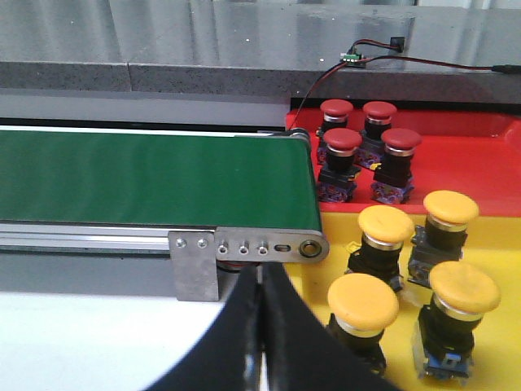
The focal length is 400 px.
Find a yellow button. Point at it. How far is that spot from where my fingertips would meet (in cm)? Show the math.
Where the fingertips would meet: at (268, 296), depth: about 11.7 cm
Yellow button: at (361, 299), depth: about 22.0 cm
Ahead = object depth - fingertip depth = 22.0 - 11.7 = 10.3 cm
Right of the fingertips: about 5.3 cm
Down from the fingertips: about 3.0 cm
Total distance = sqrt(ahead^2 + right^2 + down^2) = sqrt(10.3^2 + 5.3^2 + 3.0^2) = 12.0 cm
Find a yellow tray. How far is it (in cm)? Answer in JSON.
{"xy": [492, 248], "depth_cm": 37.2}
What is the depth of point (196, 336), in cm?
29.2
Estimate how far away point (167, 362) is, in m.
0.27
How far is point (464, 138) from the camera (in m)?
0.57
